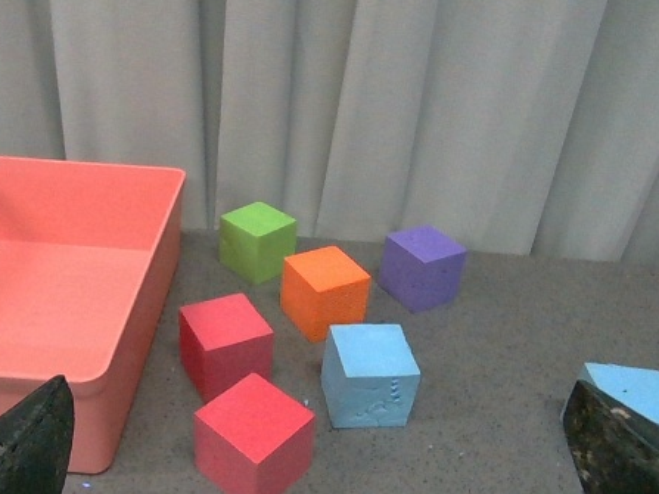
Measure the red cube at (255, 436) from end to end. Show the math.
Real size ≈ 7.8 cm
Endpoints: (212, 480), (292, 400)
Size in pixels = √((292 − 212)² + (480 − 400)²) = 113 px
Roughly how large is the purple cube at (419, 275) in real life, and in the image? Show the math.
Real size ≈ 8.9 cm
Endpoints: (411, 310), (430, 228)
Size in pixels = √((430 − 411)² + (310 − 228)²) = 84 px
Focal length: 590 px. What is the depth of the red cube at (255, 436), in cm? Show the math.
Distance from the camera = focal length × real size ÷ size in pixels = 590 × 7.8 ÷ 113 = 40.7 cm
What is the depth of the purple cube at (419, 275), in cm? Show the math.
Distance from the camera = focal length × real size ÷ size in pixels = 590 × 8.9 ÷ 84 = 62.5 cm
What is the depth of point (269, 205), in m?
0.711
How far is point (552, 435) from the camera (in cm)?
47.0
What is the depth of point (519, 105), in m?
0.611
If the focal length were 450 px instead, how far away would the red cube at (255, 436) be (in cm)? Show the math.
Distance from the camera = focal length × real size ÷ size in pixels = 450 × 7.8 ÷ 113 = 31.1 cm
